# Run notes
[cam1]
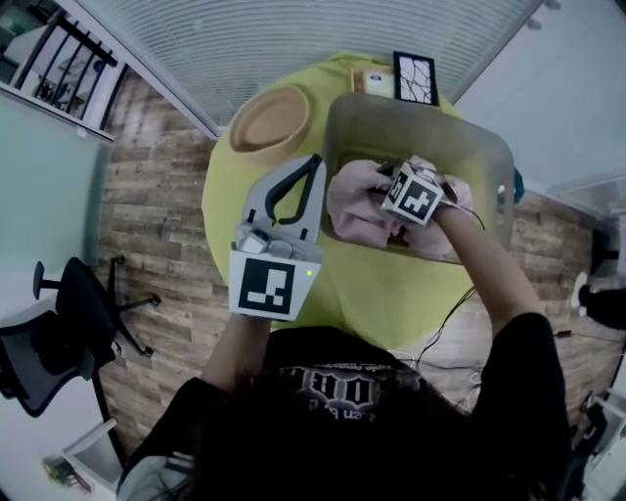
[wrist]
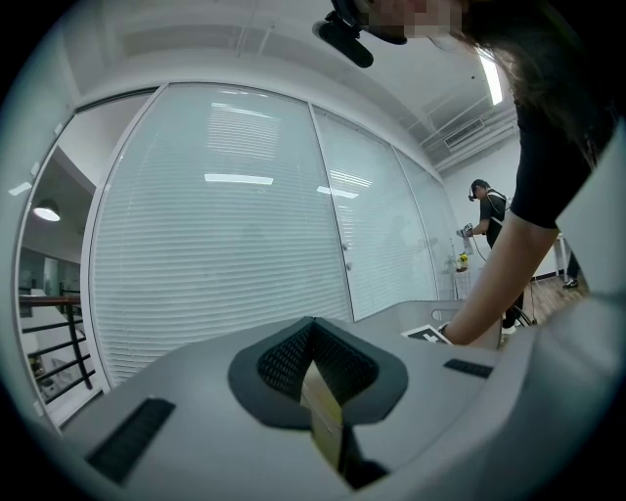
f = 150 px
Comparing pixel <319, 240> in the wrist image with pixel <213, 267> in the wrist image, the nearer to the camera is pixel <213, 267> in the wrist image.
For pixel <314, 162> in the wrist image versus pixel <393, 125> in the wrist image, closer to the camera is pixel <314, 162> in the wrist image.
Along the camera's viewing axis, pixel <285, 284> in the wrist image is 54.8 centimetres out.
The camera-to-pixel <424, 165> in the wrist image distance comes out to 195.8 centimetres.
